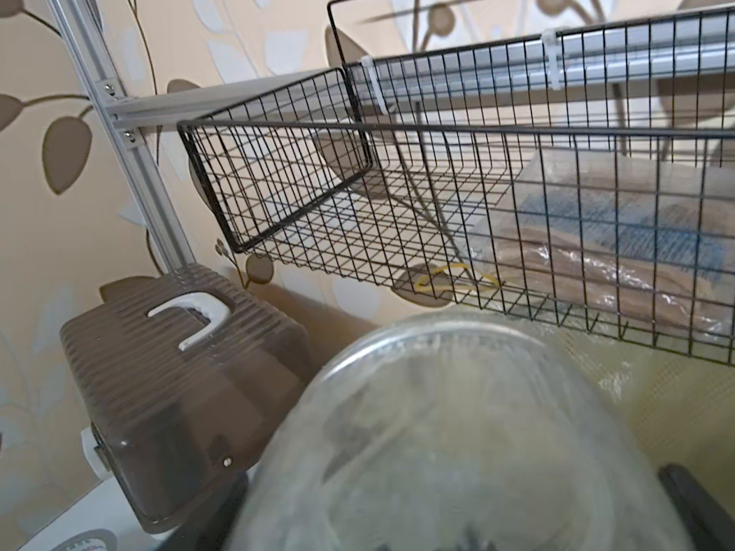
(1) How far does pixel (720, 71) lie from the point of view of this shot, in cm?
Solution: Approx. 22.0cm
(2) Say which is nearer to the lens: pixel (29, 3) or the jar at (454, 512).
Solution: The jar at (454, 512)
(3) Roughly how much farther back than pixel (147, 340) is pixel (110, 245), in cm?
Solution: Approx. 22.3cm
(4) Find the real distance, not the image one, between pixel (29, 3) and the jar at (454, 512). I need it in cm.
Solution: Approx. 84.1cm
(5) Roughly how much farther back than pixel (329, 83) is pixel (229, 11), in cm?
Solution: Approx. 9.3cm
(6) What's the depth to pixel (55, 142), in cm?
Solution: Approx. 72.5cm
